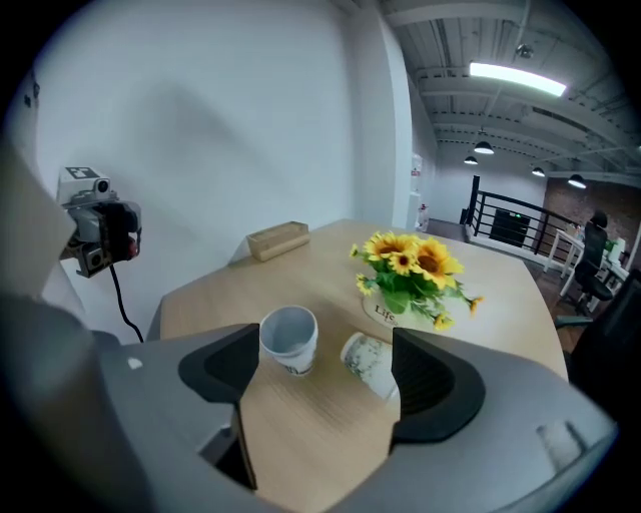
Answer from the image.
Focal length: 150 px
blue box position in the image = Not in frame.
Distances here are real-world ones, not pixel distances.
dist pixel (241, 221) to pixel (300, 251) = 26.0 cm.
